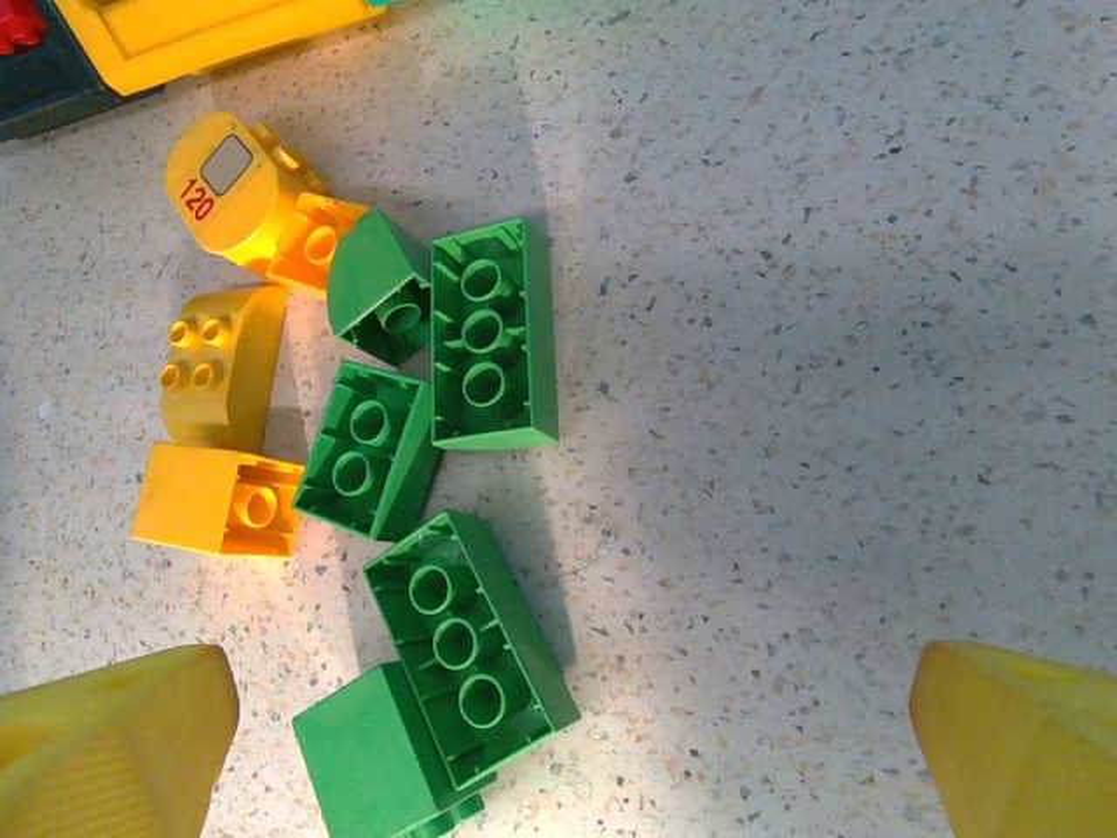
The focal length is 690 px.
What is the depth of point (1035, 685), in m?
0.075
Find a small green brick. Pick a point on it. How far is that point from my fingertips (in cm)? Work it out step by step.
Where the fingertips would meet: at (571, 679), depth ≈ 9.3 cm
Small green brick: at (374, 458), depth ≈ 20.2 cm
Ahead = object depth - fingertip depth = 20.2 - 9.3 = 10.9 cm
Right of the fingertips ≈ -5.7 cm
Down from the fingertips ≈ -2.5 cm
Distance = sqrt(ahead^2 + right^2 + down^2) = sqrt(10.9^2 + (-5.7)^2 + (-2.5)^2) = 12.6 cm
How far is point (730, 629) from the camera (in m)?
0.175
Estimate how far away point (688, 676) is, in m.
0.176
